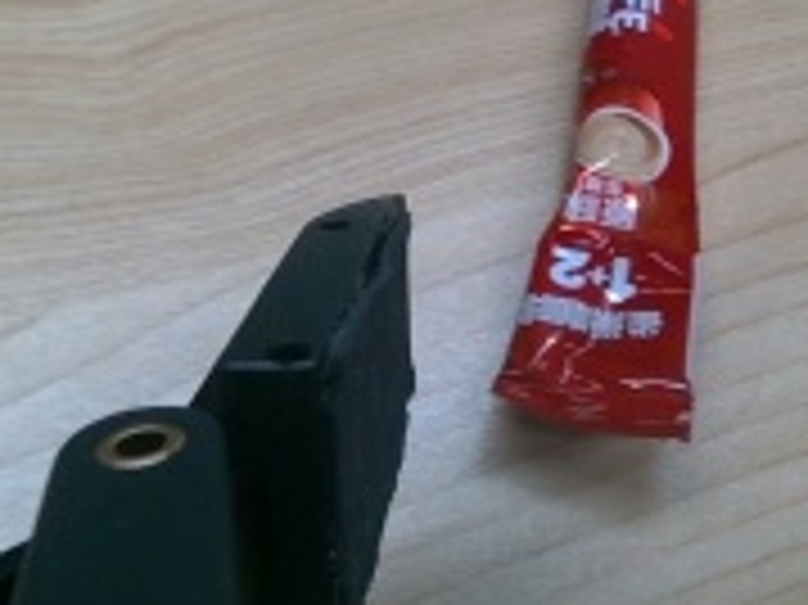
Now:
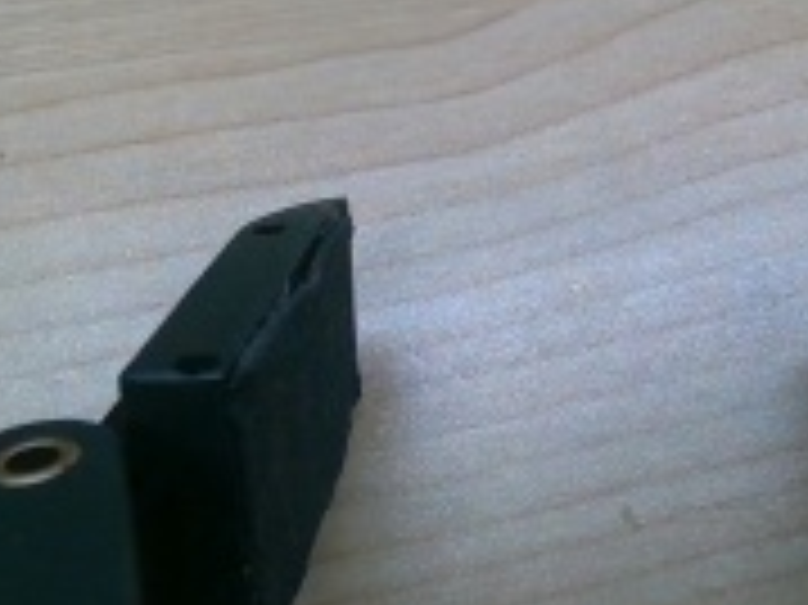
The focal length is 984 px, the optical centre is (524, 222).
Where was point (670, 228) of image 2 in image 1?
hidden
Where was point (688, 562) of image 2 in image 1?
out of view
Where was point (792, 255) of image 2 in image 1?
hidden
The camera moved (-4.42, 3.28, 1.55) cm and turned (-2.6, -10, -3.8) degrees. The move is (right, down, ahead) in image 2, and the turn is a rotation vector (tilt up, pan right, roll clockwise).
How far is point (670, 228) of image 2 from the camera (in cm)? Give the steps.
Same point in image 1: hidden, so can't triangulate
Depth ≈ 12.0 cm
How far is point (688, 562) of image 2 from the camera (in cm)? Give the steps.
Same point in image 1: out of view, so can't triangulate
Depth ≈ 10.0 cm
